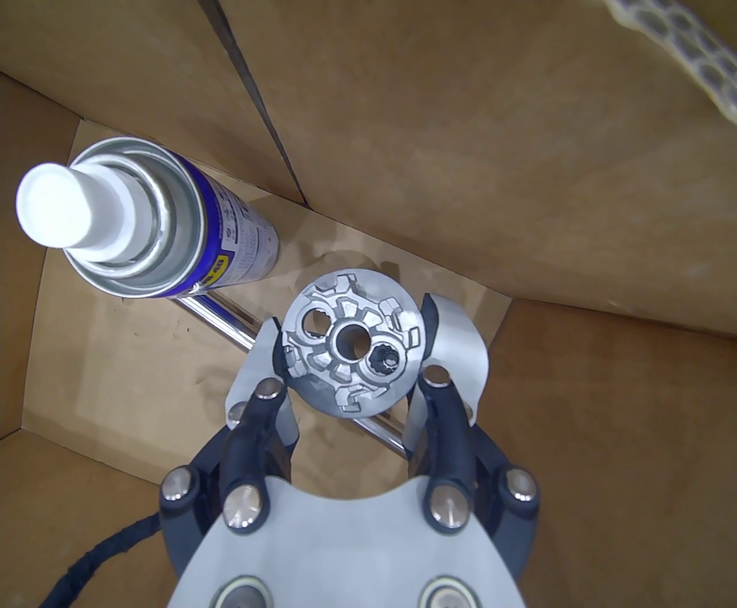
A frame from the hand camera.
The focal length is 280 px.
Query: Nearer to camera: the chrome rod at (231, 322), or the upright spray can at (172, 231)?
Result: upright spray can
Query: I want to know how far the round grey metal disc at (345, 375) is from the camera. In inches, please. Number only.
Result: 4.0
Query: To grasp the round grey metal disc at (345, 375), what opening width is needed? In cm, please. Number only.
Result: 5.4
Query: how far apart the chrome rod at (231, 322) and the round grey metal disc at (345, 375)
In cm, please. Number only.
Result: 9.6
